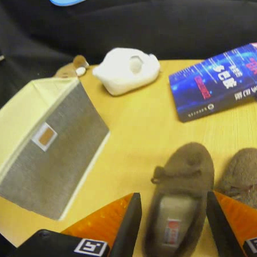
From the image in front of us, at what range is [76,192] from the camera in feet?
1.20

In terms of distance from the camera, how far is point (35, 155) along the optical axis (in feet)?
0.92

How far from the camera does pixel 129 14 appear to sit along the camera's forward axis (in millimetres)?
582

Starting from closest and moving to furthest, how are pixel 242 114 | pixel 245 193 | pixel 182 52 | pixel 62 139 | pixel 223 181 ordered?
1. pixel 245 193
2. pixel 223 181
3. pixel 62 139
4. pixel 242 114
5. pixel 182 52

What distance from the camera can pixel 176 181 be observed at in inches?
9.51

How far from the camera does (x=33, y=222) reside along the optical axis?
1.143 ft

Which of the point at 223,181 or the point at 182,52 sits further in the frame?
the point at 182,52

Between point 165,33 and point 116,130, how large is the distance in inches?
18.14

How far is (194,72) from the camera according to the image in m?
0.45

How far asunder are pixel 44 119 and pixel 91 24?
59.8cm

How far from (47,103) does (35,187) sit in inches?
11.28

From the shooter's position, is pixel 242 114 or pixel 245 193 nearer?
pixel 245 193

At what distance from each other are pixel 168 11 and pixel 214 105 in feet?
1.47

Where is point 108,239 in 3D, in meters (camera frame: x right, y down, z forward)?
(-0.015, 0.067, 0.084)

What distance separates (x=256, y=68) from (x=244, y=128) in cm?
16.4

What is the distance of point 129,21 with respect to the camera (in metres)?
0.61

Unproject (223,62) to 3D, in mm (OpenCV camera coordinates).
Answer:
(235, -196, 409)

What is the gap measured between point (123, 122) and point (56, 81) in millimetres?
198

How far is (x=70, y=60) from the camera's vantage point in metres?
0.89

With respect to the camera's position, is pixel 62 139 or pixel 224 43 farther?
pixel 224 43

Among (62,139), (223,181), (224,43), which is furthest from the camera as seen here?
(224,43)

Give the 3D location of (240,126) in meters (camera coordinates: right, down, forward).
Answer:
(0.233, -0.002, 0.345)

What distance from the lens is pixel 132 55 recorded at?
452 mm
